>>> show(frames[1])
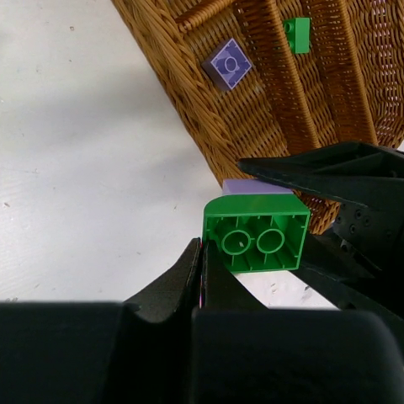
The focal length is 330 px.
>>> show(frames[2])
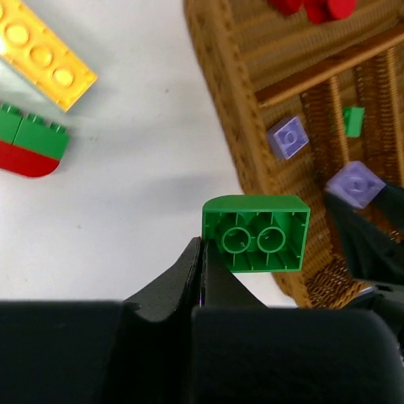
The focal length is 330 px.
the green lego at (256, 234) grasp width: 1.8 inches
